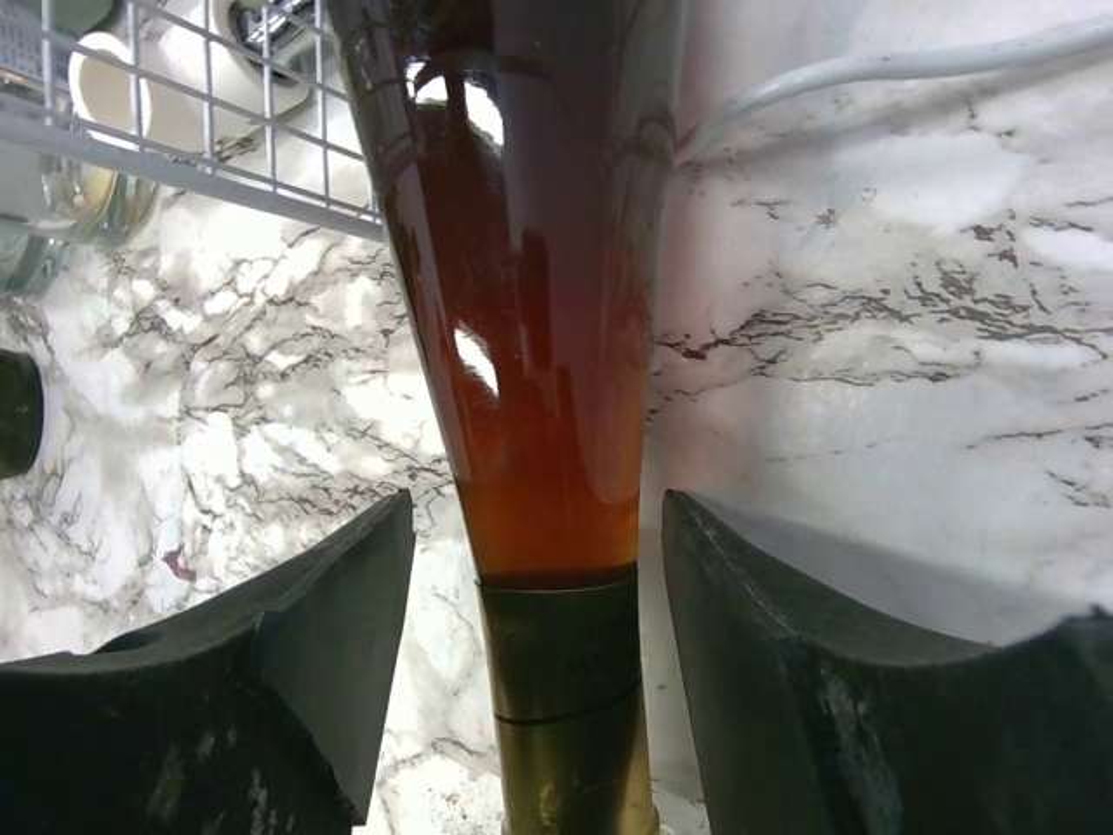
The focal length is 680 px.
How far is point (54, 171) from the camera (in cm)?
32.0
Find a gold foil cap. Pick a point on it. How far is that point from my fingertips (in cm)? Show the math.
Where the fingertips would meet: at (535, 512), depth ~ 14.9 cm
Gold foil cap: at (562, 647), depth ~ 11.3 cm
Ahead = object depth - fingertip depth = 11.3 - 14.9 = -3.6 cm
Right of the fingertips ~ 0.6 cm
Down from the fingertips ~ 1.8 cm
Total distance = sqrt(ahead**2 + right**2 + down**2) = sqrt((-3.6)**2 + 0.6**2 + 1.8**2) = 4.1 cm
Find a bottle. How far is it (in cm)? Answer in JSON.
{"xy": [515, 117], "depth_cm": 10.4}
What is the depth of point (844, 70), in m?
0.12
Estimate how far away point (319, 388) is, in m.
0.23
